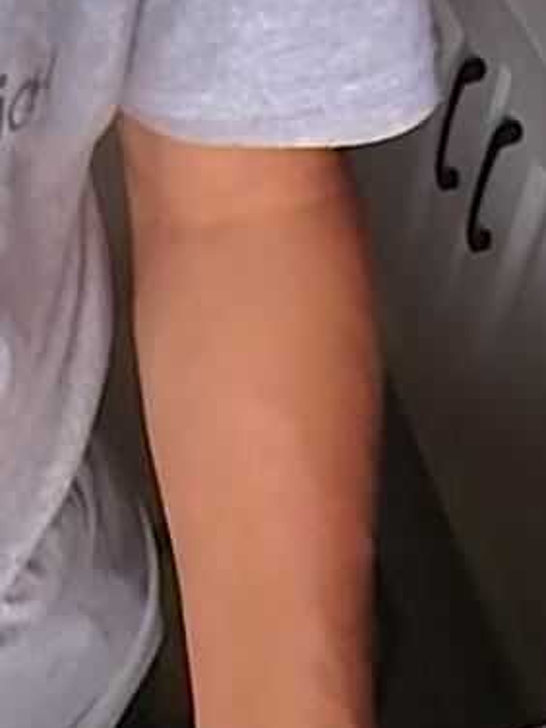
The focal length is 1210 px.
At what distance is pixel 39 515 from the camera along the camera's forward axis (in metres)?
0.385

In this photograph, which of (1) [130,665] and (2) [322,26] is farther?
(1) [130,665]

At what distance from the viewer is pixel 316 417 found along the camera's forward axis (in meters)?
0.364

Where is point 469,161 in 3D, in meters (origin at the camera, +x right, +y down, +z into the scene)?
(0.146, -0.151, 0.894)

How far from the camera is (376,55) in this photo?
309 millimetres

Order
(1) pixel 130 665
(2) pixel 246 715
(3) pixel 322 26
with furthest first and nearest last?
(1) pixel 130 665 → (2) pixel 246 715 → (3) pixel 322 26

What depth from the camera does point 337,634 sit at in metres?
0.353

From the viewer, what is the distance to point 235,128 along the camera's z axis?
0.328 metres

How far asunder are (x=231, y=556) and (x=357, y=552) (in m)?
0.037

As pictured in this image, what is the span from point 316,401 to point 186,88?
0.339 feet

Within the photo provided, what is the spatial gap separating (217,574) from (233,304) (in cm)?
8.1

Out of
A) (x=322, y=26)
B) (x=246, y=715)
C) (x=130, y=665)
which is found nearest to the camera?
(x=322, y=26)

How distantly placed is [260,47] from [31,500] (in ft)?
0.538

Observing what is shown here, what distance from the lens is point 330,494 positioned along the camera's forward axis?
0.363 m

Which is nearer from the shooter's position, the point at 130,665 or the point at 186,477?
the point at 186,477

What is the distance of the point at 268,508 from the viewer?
0.361 metres

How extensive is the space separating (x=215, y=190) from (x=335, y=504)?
0.101 meters

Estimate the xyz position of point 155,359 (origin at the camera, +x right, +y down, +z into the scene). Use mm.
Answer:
(-38, -2, 394)

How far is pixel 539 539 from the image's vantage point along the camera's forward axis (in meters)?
0.962

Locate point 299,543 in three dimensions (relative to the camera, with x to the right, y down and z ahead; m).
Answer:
(0.008, 0.052, 0.357)

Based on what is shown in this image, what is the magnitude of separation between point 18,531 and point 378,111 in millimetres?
171

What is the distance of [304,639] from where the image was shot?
352 millimetres
